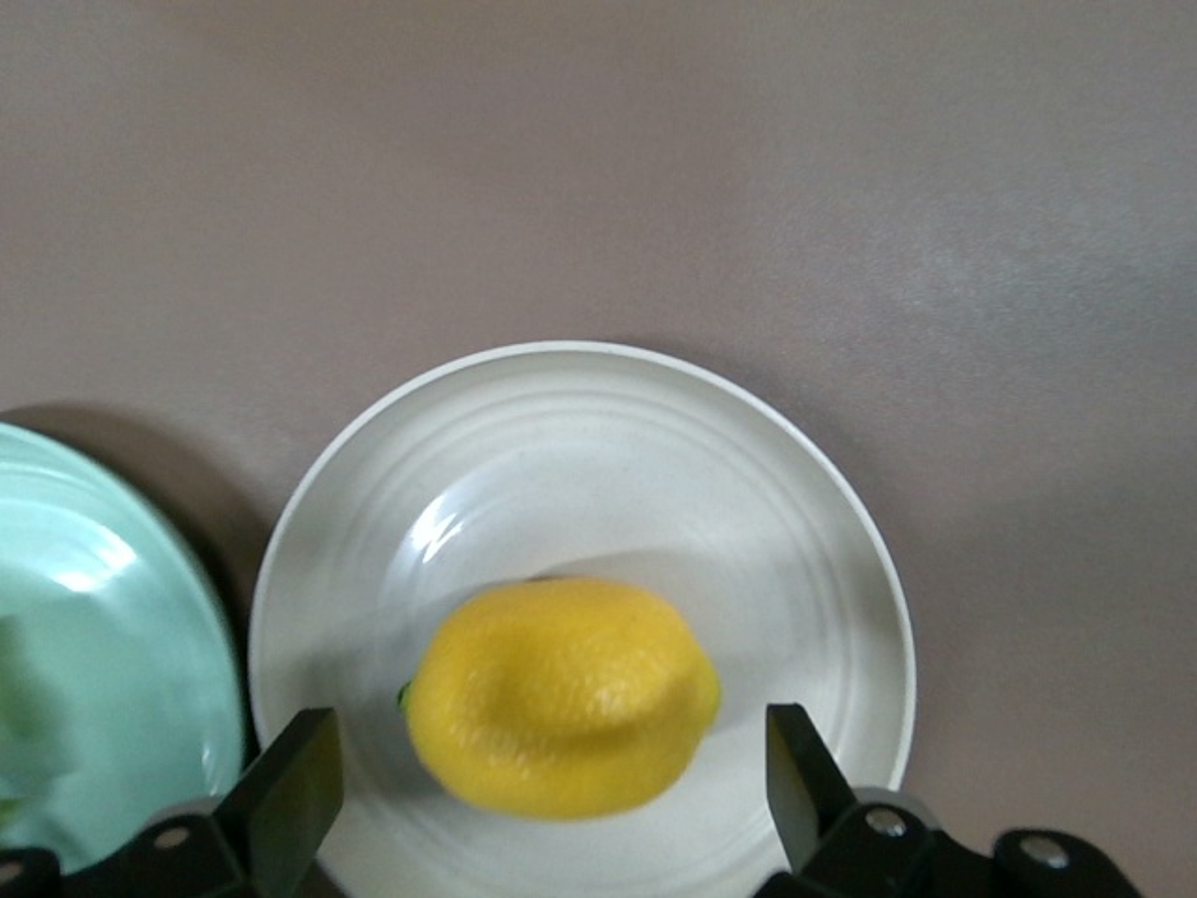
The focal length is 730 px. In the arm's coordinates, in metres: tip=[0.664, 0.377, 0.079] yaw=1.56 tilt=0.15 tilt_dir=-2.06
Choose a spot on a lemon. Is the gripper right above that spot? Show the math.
Lemon: at (562, 696)
Spot straight below the gripper: (561, 702)
Gap right in the picture ≈ 0.000 m
Gap up in the picture ≈ 0.001 m
Picture right, in the arm's axes = (cos(yaw), sin(yaw)) = (cos(1.56), sin(1.56)) = (0.011, 1.000)
Picture up, in the arm's axes = (-sin(yaw), cos(yaw)) = (-1.000, 0.011)
Move = gap right × picture right + gap up × picture up = 0.000 × (0.011, 1.000) + 0.001 × (-1.000, 0.011) = (-0.001, 0.000) m
Target = tip + move = (0.664, 0.377) + (-0.001, 0.000) = (0.663, 0.377) m
Length of the move = √((-0.001)² + 0.000²) = 0.001 m
Lined up (within 0.02 m)? 0.001 < 0.02, so yes
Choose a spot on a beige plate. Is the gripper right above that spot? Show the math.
Beige plate: at (749, 470)
Spot straight below the gripper: (561, 702)
Gap right in the picture ≈ 0.046 m
Gap up in the picture ≈ 0.051 m
Picture right, in the arm's axes = (cos(yaw), sin(yaw)) = (cos(1.56), sin(1.56)) = (0.011, 1.000)
Picture up, in the arm's axes = (-sin(yaw), cos(yaw)) = (-1.000, 0.011)
Move = gap right × picture right + gap up × picture up = 0.046 × (0.011, 1.000) + 0.051 × (-1.000, 0.011) = (-0.050, 0.047) m
Target = tip + move = (0.664, 0.377) + (-0.050, 0.047) = (0.614, 0.424) m
Length of the move = √((-0.050)² + 0.047²) = 0.069 m
Lined up (within 0.02 m)? 0.069 ≥ 0.02, so no
